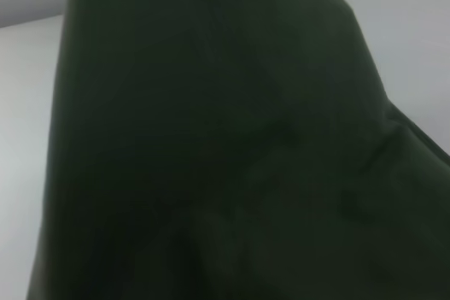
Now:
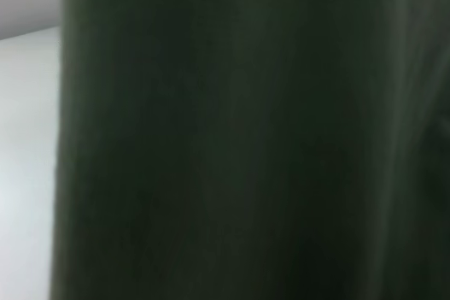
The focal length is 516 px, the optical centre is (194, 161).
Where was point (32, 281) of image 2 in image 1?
[5, 269]
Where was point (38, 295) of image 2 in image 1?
[10, 282]
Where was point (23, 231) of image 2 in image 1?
out of view
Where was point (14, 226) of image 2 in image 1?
out of view
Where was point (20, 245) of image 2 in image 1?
out of view
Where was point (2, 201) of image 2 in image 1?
out of view
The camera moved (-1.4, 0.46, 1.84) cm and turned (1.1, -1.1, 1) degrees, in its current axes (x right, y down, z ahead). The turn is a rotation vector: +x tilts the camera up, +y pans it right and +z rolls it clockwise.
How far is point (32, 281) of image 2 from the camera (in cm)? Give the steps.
In image 1: (5, 269)
Lens distortion: small
With the camera's turn undone = (5, 269) rotated by (-1.1, 1.1, -1) degrees = (17, 282)
Disparity in x = 17 − 32 = -15 px
Pixels from centre = 17 − 194 = -177 px
Depth = (focal length × move right − pixels from centre × move ahead) / disparity = (516 × (-1.4) − (-177) × 1.84) / (-15) = (-722.4 − (-325.68)) / (-15) = -396.72 / (-15) = 26.4 cm
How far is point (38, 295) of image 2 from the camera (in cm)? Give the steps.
In image 1: (10, 282)
Lens distortion: small
With the camera's turn undone = (10, 282) rotated by (-1.1, 1.1, -1) degrees = (22, 295)
Disparity in x = 22 − 38 = -16 px
Pixels from centre = 22 − 194 = -172 px
Depth = (focal length × move right − pixels from centre × move ahead) / disparity = (516 × (-1.4) − (-172) × 1.84) / (-16) = (-722.4 − (-316.48)) / (-16) = -405.92 / (-16) = 25.4 cm
